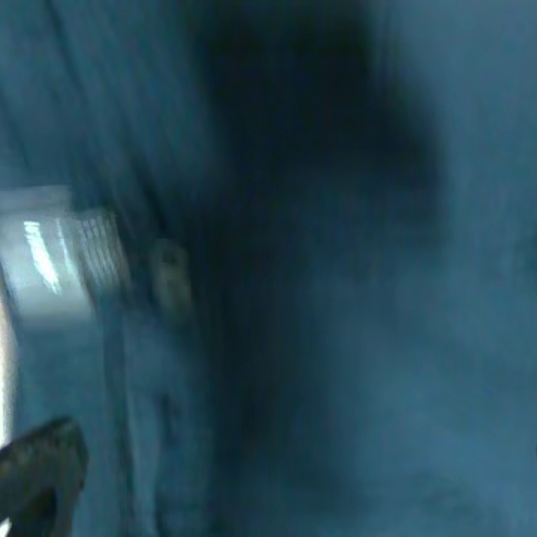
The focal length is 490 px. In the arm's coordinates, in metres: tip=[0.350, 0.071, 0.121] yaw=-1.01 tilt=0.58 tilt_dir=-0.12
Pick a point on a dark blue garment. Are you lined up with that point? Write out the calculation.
Dark blue garment: at (375, 388)
Going straight down, the gripper lands at: (198, 339)
Offset right in the picture: about 0.088 m
Offset up in the picture: about -0.028 m
Picture right, in the arm's axes = (cos(yaw), sin(yaw)) = (cos(-1.01), sin(-1.01)) = (0.532, -0.847)
Picture up, in the arm's axes = (-sin(yaw), cos(yaw)) = (0.847, 0.532)
Move = offset right * picture right + offset up * picture up = 0.088 * (0.532, -0.847) + (-0.028) * (0.847, 0.532) = (0.023, -0.089) m
Goal = tip + move = (0.350, 0.071) + (0.023, -0.089) = (0.373, -0.018) m
Length of the move = sqrt(0.023^2 + (-0.089)^2) = 0.092 m
Lined up (within 0.02 m)? 0.092 >= 0.02, so no
